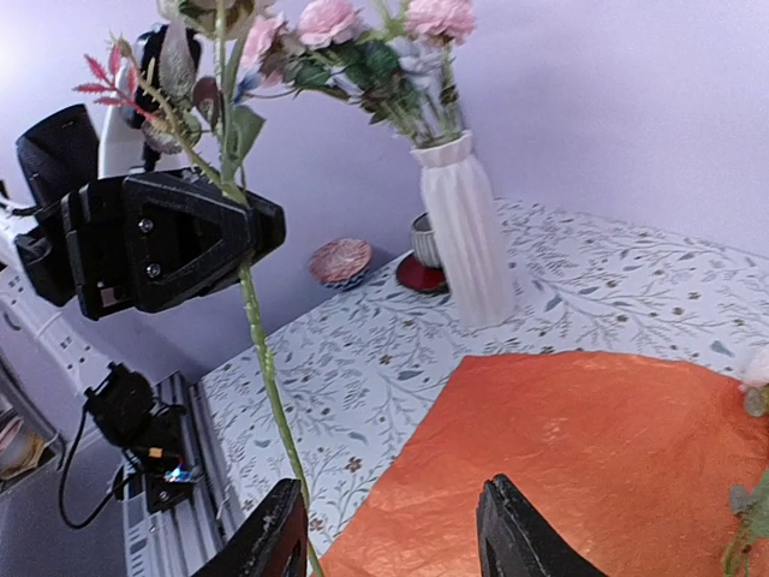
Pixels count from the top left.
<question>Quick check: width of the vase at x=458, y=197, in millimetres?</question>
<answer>79 millimetres or so.</answer>
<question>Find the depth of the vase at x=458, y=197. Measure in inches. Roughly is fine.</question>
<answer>Looks like 17 inches.</answer>
